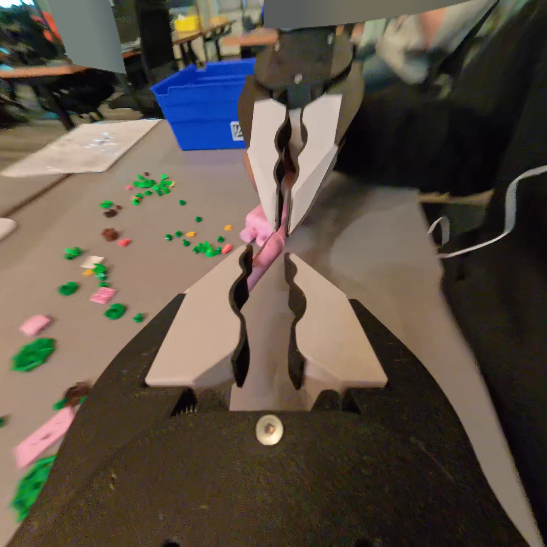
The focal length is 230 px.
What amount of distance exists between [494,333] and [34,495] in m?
0.312

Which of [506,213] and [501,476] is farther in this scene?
[506,213]

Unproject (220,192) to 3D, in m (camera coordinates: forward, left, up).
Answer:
(0.352, 0.081, 0.125)

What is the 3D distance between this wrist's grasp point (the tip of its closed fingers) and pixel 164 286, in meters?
0.144

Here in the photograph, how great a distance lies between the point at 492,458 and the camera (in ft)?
0.447

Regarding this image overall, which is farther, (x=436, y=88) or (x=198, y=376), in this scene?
(x=436, y=88)

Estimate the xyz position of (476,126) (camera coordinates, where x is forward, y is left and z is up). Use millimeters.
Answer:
(243, -216, 155)

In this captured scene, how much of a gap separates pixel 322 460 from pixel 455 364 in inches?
7.10

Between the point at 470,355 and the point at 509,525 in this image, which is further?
the point at 470,355

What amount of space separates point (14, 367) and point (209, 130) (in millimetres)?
428

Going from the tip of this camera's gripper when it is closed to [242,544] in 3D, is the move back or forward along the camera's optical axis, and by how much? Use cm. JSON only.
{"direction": "back", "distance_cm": 11.6}

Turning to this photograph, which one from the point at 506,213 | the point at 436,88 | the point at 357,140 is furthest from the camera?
the point at 436,88

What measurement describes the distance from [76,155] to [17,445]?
0.545m

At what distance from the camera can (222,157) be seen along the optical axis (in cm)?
43.3

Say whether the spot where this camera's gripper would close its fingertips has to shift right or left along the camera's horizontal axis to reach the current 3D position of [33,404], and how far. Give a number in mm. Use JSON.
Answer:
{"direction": "left", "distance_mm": 178}

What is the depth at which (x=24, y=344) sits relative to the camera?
0.668ft

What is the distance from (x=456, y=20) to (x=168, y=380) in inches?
77.07

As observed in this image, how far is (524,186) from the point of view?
17.4cm

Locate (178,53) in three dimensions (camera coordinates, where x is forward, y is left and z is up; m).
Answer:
(3.596, 1.484, 3.444)

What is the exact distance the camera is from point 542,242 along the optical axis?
6.31 inches

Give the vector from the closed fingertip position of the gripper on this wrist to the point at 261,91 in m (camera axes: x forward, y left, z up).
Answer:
(0.020, 0.009, 0.122)

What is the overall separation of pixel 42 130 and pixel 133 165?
4141 millimetres

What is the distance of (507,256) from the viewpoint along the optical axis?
18.8 centimetres

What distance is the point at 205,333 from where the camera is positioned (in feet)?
0.255

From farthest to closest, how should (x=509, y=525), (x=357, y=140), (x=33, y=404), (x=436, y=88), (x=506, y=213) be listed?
(x=436, y=88)
(x=357, y=140)
(x=506, y=213)
(x=33, y=404)
(x=509, y=525)

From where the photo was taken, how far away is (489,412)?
15.1cm

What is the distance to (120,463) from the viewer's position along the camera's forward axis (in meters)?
0.045
